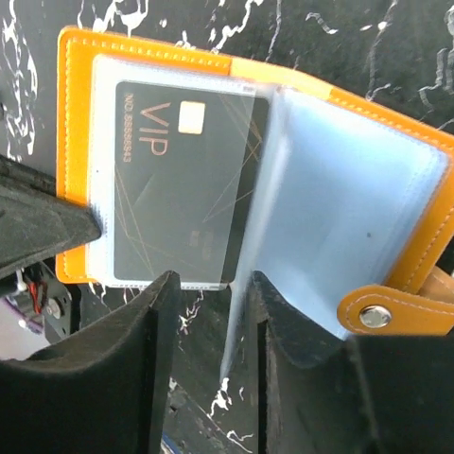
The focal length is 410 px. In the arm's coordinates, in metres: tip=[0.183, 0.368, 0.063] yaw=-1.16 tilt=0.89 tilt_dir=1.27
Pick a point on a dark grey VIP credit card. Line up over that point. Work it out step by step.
Dark grey VIP credit card: at (180, 184)
Spot straight below the gripper: (263, 254)
Gap right in the image: about -0.024 m
Gap up in the image: about 0.030 m
Image right, in the arm's axes = (cos(yaw), sin(yaw)) = (cos(-1.16), sin(-1.16)) = (0.399, -0.917)
Image up, in the arm's axes = (-sin(yaw), cos(yaw)) = (0.917, 0.399)
Move = gap right * image right + gap up * image up = -0.024 * (0.399, -0.917) + 0.030 * (0.917, 0.399) = (0.018, 0.034) m
New position = tip + move = (0.183, 0.368) + (0.018, 0.034) = (0.201, 0.402) m
Distance to move = sqrt(0.018^2 + 0.034^2) = 0.038 m
Lined up before the move (within 0.02 m)? 0.038 >= 0.02, so no
